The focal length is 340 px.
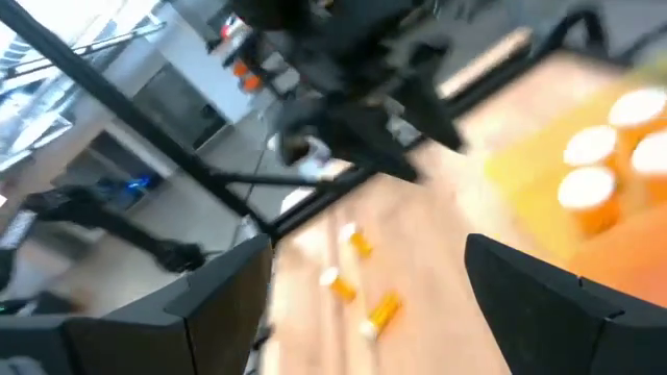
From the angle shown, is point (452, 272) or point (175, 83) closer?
point (452, 272)

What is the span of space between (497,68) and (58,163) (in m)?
6.051

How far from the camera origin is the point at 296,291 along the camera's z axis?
66.1 centimetres

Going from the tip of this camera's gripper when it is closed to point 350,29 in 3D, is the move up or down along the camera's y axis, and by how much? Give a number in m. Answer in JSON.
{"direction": "up", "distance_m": 0.139}

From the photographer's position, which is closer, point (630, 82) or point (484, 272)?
point (484, 272)

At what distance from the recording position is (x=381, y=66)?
26.5cm

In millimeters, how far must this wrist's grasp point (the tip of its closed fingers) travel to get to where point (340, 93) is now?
166

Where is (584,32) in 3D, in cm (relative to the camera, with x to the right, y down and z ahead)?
(45.8, -28.8, 61.1)

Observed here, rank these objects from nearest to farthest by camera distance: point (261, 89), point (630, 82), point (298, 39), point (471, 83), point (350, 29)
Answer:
point (350, 29) → point (298, 39) → point (630, 82) → point (471, 83) → point (261, 89)

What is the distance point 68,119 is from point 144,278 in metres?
2.703

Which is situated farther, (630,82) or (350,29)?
(630,82)

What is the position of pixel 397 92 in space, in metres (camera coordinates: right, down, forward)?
(0.053, -0.082, 0.283)

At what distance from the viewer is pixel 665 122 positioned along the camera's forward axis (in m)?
0.353

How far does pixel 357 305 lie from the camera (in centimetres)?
52.8

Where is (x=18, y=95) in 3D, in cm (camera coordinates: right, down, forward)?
(-403.1, -119.9, 424.1)

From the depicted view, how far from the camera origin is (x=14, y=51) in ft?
10.538

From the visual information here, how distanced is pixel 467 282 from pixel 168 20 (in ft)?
18.928

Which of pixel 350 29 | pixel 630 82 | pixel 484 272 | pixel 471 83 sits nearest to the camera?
pixel 484 272

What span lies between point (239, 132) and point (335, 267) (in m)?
5.433

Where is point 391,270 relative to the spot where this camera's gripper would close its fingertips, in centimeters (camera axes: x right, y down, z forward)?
(7.9, 11.0, 42.5)

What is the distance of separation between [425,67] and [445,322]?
1.002 ft

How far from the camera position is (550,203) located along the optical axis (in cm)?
43.2

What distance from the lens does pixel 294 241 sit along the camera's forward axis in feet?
2.636

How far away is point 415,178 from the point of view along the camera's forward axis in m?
0.251

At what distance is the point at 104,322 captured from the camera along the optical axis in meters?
0.041

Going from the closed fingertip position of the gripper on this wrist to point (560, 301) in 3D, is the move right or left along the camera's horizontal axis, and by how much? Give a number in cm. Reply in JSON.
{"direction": "right", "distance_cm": 3.4}

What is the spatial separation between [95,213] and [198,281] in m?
0.823
